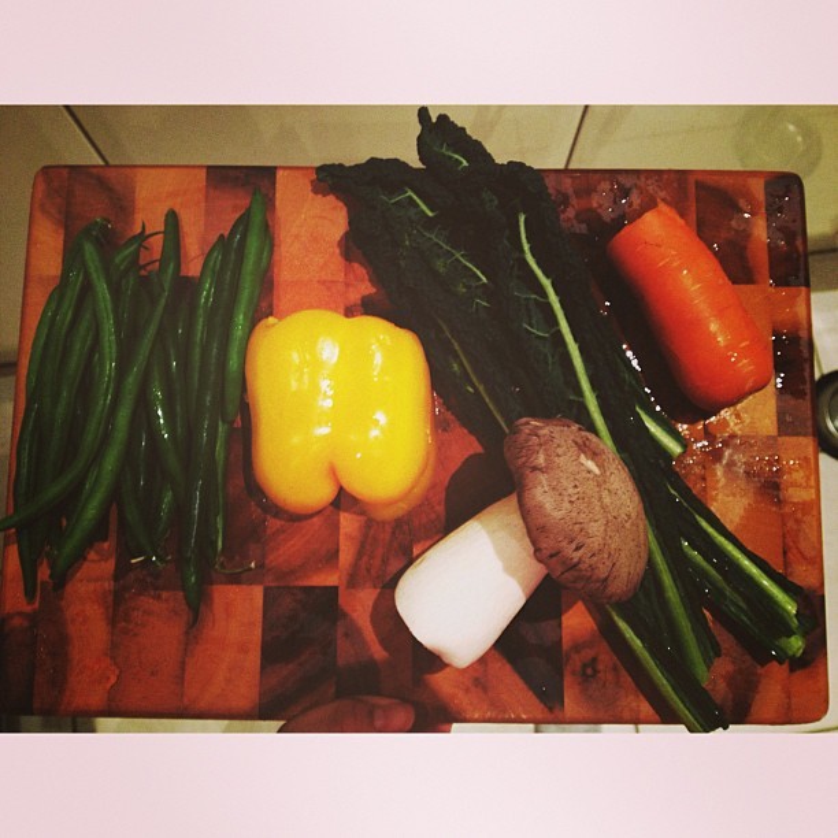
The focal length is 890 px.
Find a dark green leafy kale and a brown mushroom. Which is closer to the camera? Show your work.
Dark green leafy kale: at (548, 366), depth ≈ 37.8 cm
Brown mushroom: at (578, 508), depth ≈ 34.1 cm
Comparison: 34.1 < 37.8
Closer: brown mushroom
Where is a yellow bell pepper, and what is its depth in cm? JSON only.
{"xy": [338, 412], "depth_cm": 37.6}
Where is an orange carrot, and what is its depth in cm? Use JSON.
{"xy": [692, 311], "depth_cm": 38.8}
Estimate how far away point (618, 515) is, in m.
0.349
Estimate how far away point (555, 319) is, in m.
0.381
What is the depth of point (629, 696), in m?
0.393
